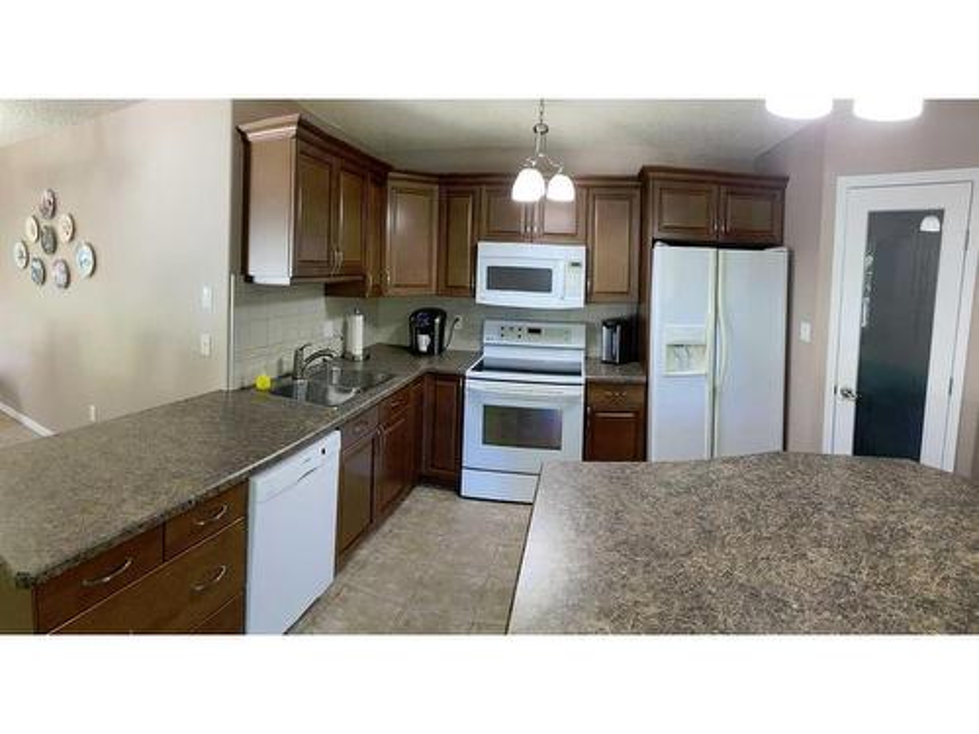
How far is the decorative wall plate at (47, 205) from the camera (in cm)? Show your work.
Edges: (51, 189), (46, 219)
Real span ≈ 19.7 cm
Apparent span = √((51 - 46)² + (219 - 189)²) = 30 px
Focal length ≈ 570 px
Distance from the camera = focal length × real span / apparent span = 570 × 19.7 / 30 = 374.3 cm
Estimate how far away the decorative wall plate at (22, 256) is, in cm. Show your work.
Edges: (20, 239), (24, 270)
Real span ≈ 22.1 cm
Apparent span = √((24 - 20)² + (270 - 239)²) = 31 px
Distance from the camera = focal length × real span / apparent span = 570 × 22.1 / 31 = 406.4 cm
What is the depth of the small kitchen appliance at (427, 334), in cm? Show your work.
Edges: (427, 307), (427, 355)
Real span ≈ 33.1 cm
Apparent span = 355 - 307 = 48 px
Distance from the camera = focal length × real span / apparent span = 570 × 33.1 / 48 = 393.1 cm
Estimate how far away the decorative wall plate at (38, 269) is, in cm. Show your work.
Edges: (36, 255), (39, 286)
Real span ≈ 21.1 cm
Apparent span = √((39 - 36)² + (286 - 255)²) = 31 px
Distance from the camera = focal length × real span / apparent span = 570 × 21.1 / 31 = 388.0 cm
